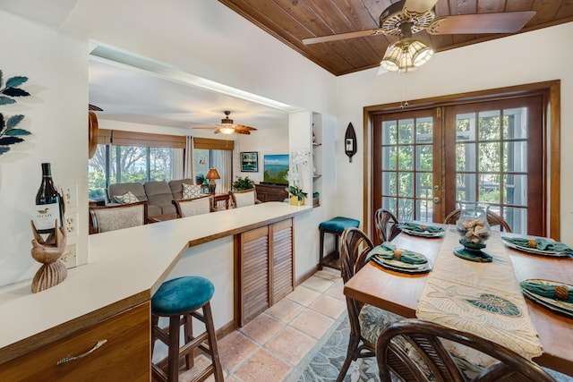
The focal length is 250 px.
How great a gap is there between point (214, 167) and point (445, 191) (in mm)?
6331

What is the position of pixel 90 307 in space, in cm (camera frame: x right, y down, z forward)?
(-69, 41, 89)

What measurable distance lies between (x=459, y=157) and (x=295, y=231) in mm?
2148

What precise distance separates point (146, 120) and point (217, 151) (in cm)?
249

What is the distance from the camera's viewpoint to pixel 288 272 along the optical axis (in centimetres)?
275

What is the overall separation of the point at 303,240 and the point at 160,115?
3.89 metres

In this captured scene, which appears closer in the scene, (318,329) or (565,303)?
(565,303)

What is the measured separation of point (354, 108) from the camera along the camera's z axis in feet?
11.7

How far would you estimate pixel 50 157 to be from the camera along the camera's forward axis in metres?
1.20

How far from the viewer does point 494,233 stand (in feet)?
7.02

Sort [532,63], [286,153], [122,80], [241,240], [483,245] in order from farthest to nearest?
[286,153]
[122,80]
[532,63]
[241,240]
[483,245]

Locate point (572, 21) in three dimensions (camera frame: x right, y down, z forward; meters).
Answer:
(2.61, -1.55, 2.32)

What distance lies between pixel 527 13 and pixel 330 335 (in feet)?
8.16

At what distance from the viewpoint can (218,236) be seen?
6.05ft

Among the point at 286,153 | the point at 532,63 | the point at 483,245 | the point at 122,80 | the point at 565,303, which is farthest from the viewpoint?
the point at 286,153

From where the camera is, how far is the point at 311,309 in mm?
2484

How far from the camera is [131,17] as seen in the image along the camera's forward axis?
1494 millimetres

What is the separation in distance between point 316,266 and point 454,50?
119 inches

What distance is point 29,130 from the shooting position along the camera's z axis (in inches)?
44.6

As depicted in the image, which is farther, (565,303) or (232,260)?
(232,260)

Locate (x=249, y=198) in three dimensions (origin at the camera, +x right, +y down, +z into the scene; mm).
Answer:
(-511, 99, 3490)

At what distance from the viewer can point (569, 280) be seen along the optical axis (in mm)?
1302

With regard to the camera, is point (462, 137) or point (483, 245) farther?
point (462, 137)
